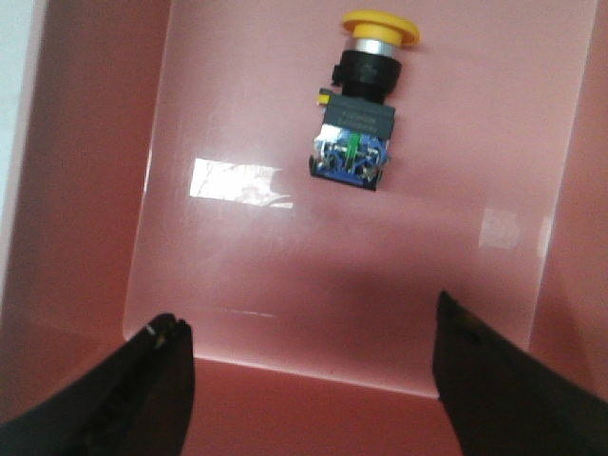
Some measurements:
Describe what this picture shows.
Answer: A push-button switch with a yellow cap and a black and blue body lies in a reddish-pink bin, with two dark gripper fingers at the bottom edge of the view.
Does the TCP fall short of the button near (362, 104) after 7.5 cm along its heading? Write 1 for yes and 0 for no.
Answer: 1
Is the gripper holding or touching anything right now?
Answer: No, nothing
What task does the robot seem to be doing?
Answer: It seems to be getting ready to pick up a push-button switch from a bin.
